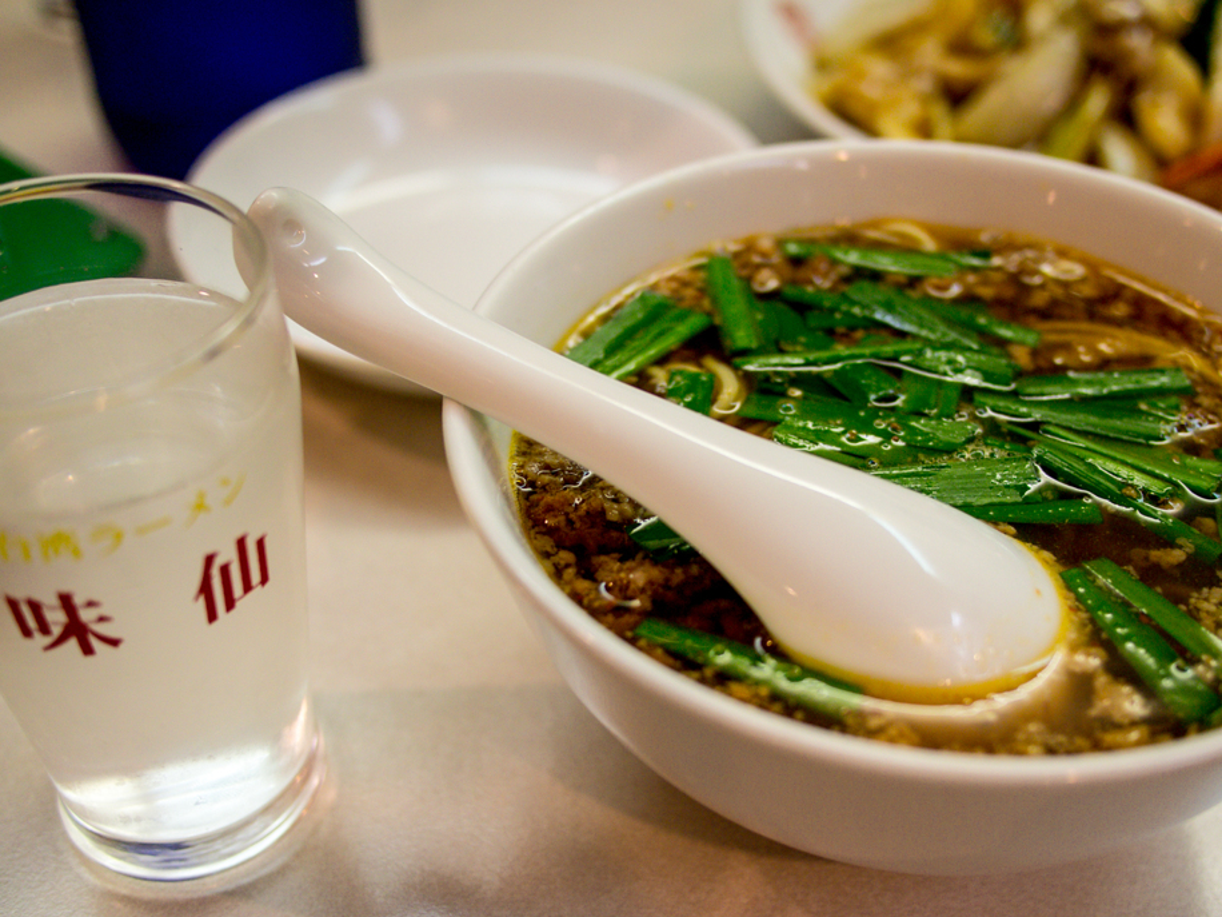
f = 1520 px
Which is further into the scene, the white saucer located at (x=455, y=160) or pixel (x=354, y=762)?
That's the white saucer located at (x=455, y=160).

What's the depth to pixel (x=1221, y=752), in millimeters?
Approximately 190 millimeters.

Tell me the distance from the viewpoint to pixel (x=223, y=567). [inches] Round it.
Pixel (x=223, y=567) sits about 8 inches away.

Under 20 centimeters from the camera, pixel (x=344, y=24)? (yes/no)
No.

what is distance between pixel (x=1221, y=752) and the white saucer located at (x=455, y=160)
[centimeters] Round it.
About 25 centimeters, straight-line.

